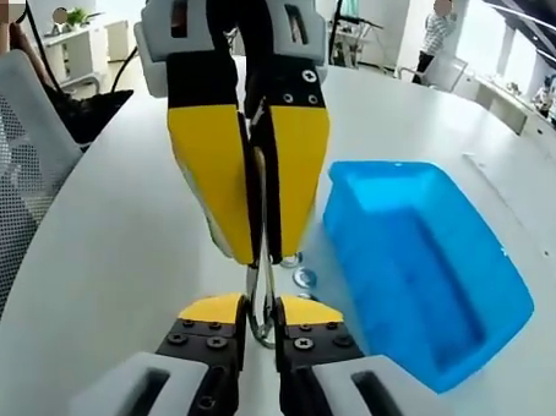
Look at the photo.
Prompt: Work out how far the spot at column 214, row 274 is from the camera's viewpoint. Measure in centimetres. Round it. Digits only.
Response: 17

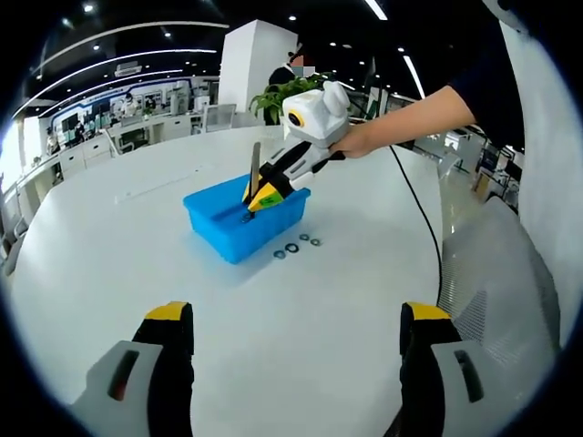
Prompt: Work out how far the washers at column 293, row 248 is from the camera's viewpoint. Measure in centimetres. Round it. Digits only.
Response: 27

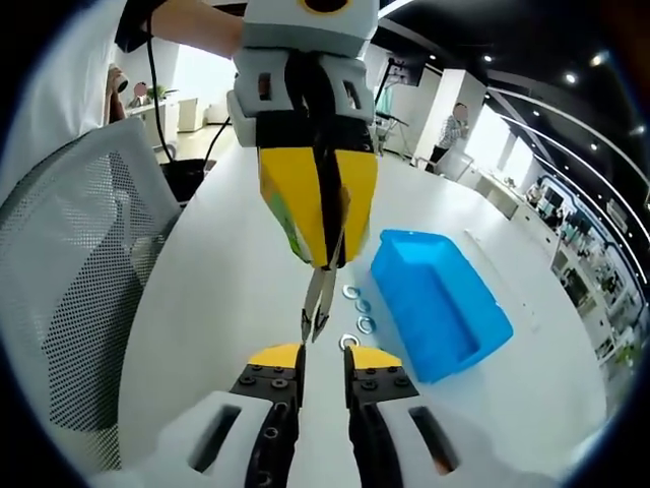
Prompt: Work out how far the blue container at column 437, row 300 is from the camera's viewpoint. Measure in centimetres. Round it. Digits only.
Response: 24

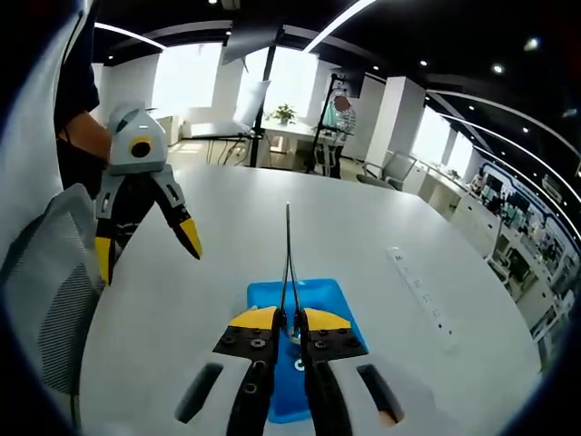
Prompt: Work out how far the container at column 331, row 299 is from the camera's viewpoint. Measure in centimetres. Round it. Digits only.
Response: 25

